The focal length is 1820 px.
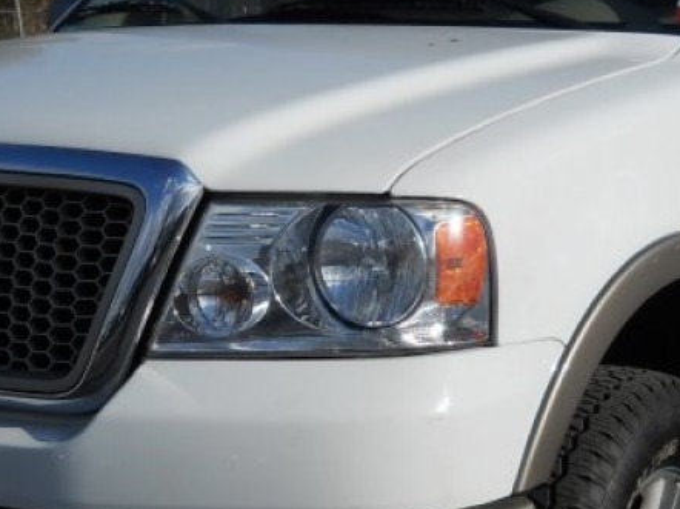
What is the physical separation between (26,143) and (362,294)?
59 cm

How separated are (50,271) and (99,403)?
24cm

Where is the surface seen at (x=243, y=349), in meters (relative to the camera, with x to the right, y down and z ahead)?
(-0.14, 0.14, 2.70)

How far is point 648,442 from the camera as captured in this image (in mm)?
3097

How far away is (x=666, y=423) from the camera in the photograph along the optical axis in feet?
10.4

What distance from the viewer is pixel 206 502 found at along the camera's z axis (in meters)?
2.65

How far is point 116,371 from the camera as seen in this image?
8.91 ft

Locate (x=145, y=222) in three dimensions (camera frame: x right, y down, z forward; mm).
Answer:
(-291, -48, 2734)

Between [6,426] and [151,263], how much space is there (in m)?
0.34

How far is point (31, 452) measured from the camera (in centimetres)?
271

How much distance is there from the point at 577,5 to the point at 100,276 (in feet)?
5.43

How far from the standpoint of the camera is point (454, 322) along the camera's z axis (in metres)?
2.75

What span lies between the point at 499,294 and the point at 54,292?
0.68m

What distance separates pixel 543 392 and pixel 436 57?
0.83 metres

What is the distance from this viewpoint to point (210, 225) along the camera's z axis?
9.02 ft

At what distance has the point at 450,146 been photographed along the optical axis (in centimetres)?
287

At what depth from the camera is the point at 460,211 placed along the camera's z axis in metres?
2.77

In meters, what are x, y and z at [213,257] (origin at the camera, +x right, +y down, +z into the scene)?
(-0.19, 0.00, 2.74)
